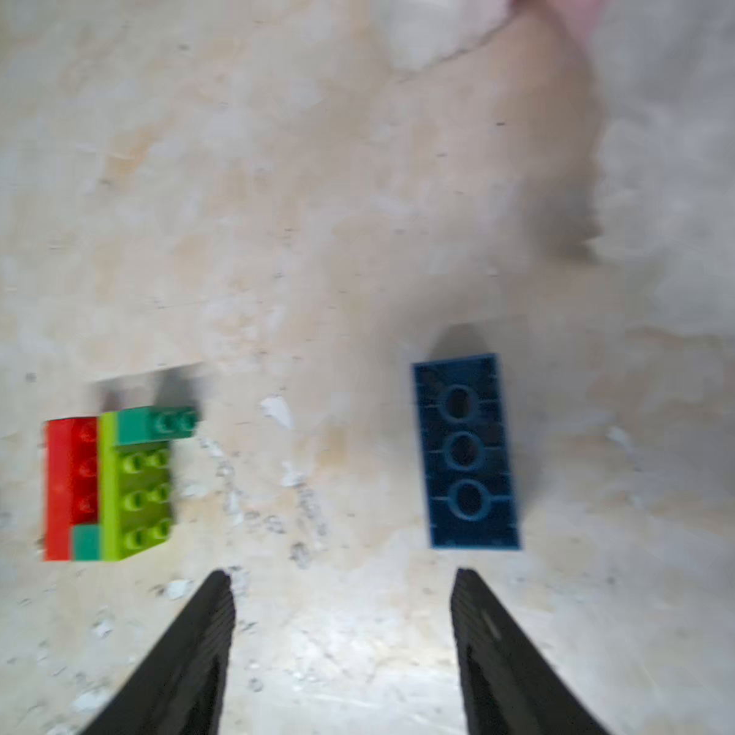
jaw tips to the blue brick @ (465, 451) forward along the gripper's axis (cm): 6.5
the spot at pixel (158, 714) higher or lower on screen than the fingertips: lower
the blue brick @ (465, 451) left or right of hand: right
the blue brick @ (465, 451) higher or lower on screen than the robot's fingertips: higher
